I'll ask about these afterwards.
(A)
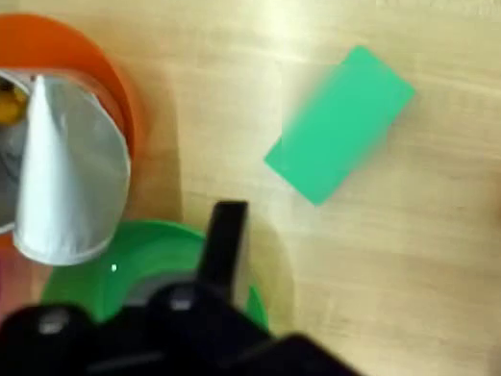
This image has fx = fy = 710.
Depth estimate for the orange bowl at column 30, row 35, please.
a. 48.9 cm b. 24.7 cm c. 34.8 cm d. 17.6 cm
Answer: c
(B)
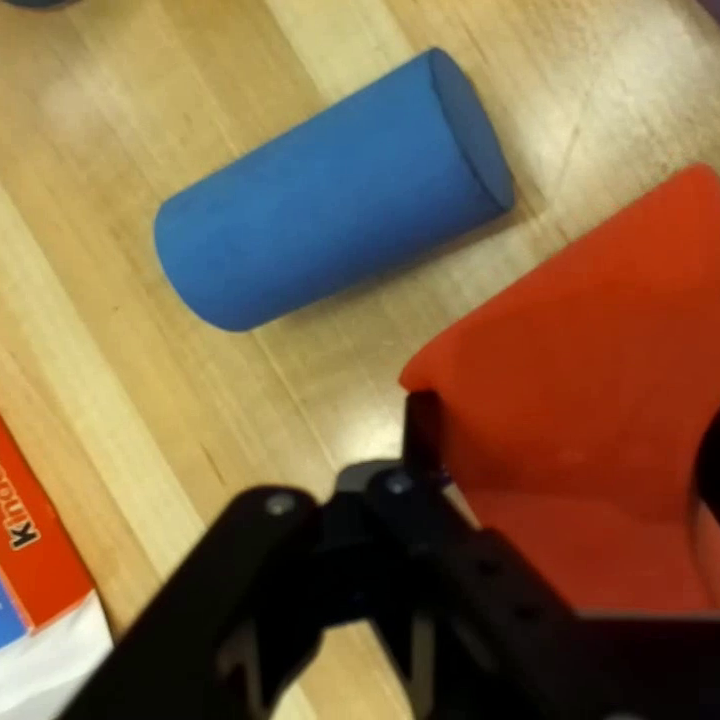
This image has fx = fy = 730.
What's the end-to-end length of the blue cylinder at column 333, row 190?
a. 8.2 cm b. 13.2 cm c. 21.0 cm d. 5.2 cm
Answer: a
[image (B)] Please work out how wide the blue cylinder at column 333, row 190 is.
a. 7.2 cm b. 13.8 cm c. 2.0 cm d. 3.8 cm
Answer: d
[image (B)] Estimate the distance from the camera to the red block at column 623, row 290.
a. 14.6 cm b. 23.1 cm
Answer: a
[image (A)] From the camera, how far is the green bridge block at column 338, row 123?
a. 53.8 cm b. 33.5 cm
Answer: b
